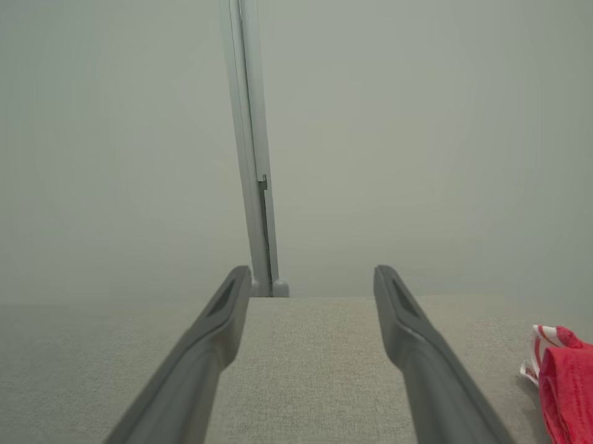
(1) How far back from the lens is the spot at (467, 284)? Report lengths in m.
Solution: The z-distance from the camera to the spot at (467, 284) is 0.724 m.
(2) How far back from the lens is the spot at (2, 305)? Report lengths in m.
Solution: The z-distance from the camera to the spot at (2, 305) is 0.468 m.
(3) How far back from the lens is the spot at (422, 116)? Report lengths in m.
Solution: The z-distance from the camera to the spot at (422, 116) is 0.635 m.
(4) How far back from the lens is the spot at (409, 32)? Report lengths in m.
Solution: The z-distance from the camera to the spot at (409, 32) is 0.597 m.
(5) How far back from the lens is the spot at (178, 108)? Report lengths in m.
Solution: The z-distance from the camera to the spot at (178, 108) is 0.673 m.
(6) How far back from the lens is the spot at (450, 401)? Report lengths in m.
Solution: The z-distance from the camera to the spot at (450, 401) is 0.057 m.
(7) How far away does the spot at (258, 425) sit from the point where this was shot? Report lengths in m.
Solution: Along the camera's viewing axis, the spot at (258, 425) is 0.221 m out.
